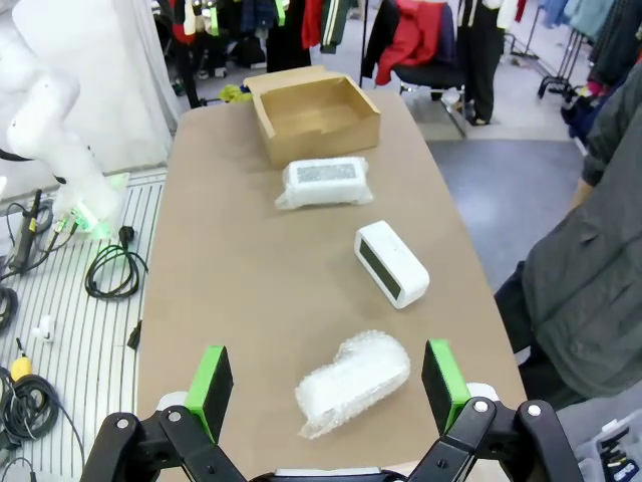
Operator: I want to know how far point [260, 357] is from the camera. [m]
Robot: Roughly 0.53 m.
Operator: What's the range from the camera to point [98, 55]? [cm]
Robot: I'd say 137 cm.
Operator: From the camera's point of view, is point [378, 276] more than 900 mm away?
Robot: no
